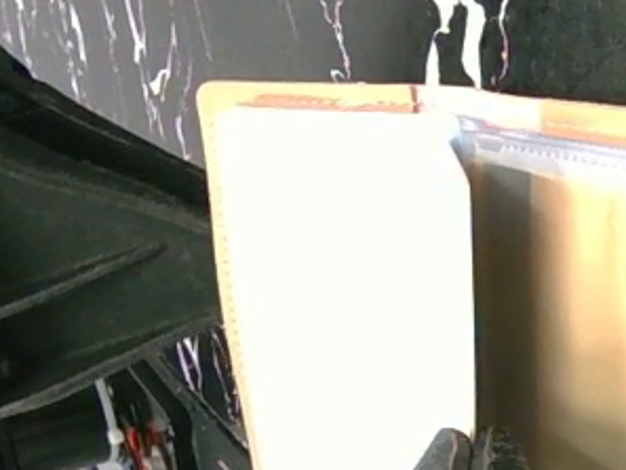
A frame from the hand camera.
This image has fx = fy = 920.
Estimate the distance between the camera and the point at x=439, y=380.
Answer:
It's roughly 6.7 inches from the lens.
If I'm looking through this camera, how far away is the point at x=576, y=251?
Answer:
About 5.7 inches.
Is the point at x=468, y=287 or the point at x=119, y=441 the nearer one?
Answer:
The point at x=468, y=287 is the nearer one.
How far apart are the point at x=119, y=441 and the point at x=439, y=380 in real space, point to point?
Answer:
About 14.2 inches apart.
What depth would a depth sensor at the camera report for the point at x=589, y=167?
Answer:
About 5.4 inches from the camera.
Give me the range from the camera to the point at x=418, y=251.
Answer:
Around 6.6 inches.
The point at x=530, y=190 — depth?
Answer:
5.9 inches.
